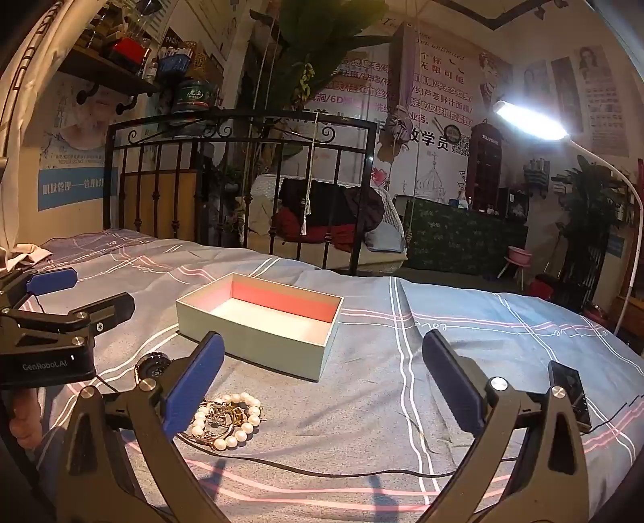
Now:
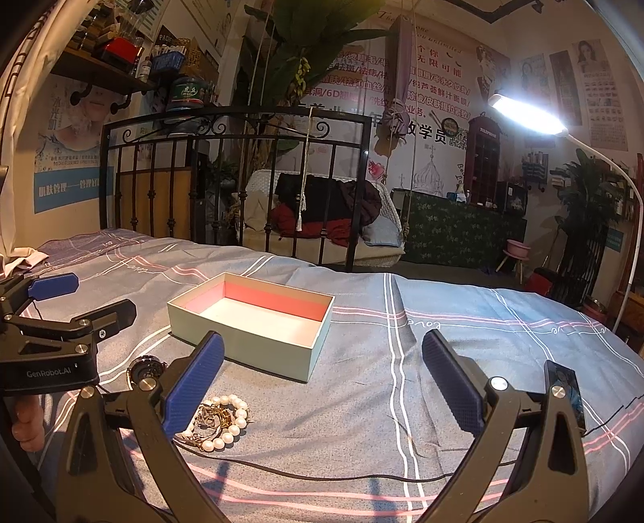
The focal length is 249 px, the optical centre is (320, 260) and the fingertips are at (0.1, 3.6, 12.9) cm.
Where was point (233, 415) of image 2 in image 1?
[245, 413]
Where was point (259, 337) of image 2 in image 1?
[273, 336]
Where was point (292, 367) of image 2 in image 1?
[304, 366]
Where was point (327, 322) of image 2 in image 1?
[336, 323]
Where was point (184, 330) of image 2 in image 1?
[192, 328]
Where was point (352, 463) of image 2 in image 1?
[368, 459]
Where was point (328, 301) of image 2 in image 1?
[337, 302]
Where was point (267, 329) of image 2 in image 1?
[279, 328]
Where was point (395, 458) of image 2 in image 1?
[410, 453]
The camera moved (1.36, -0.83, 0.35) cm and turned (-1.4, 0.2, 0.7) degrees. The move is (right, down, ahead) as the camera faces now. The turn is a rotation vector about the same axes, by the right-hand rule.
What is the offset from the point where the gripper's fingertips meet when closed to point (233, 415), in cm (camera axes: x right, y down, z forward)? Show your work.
In image 1: (245, 413)
Lens distortion: too large to triangulate
Estimated depth ≈ 18.6 cm
Right of the camera ≈ -8.0 cm
Down from the camera ≈ 14.3 cm
Offset = (right, down, depth) - fingertips = (-8.0, 14.3, 18.6) - (0.1, 3.6, 12.9) = (-8.1, 10.7, 5.7) cm
Would closing now pinch that exact spot? no
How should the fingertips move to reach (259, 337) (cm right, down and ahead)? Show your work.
In image 1: (273, 336)
Lens distortion: too large to triangulate
Estimated depth ≈ 25.1 cm
Right of the camera ≈ -6.6 cm
Down from the camera ≈ 8.3 cm
Offset = (right, down, depth) - fingertips = (-6.6, 8.3, 25.1) - (0.1, 3.6, 12.9) = (-6.7, 4.7, 12.2) cm
Would closing now pinch that exact spot? no
